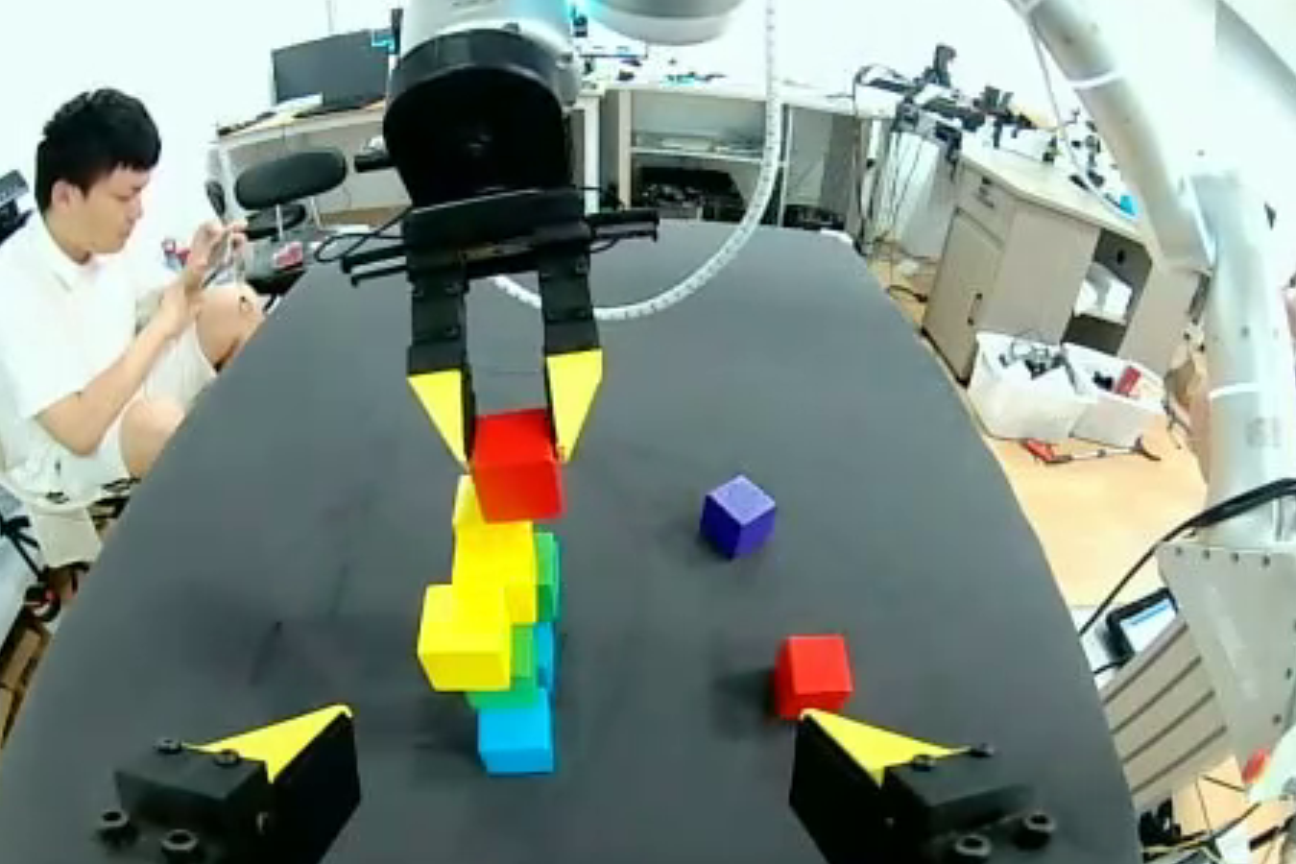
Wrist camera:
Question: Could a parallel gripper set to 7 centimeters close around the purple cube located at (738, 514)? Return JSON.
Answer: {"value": true}

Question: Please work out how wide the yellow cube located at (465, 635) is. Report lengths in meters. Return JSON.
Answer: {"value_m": 0.034}

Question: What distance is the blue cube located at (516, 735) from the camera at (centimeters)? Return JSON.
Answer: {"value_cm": 24.3}

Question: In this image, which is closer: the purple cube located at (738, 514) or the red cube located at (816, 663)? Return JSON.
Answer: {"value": "red cube"}

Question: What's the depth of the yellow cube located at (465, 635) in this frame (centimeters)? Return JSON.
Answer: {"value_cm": 21.3}

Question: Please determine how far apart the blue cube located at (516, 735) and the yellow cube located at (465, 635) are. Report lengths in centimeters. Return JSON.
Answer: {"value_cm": 6.2}

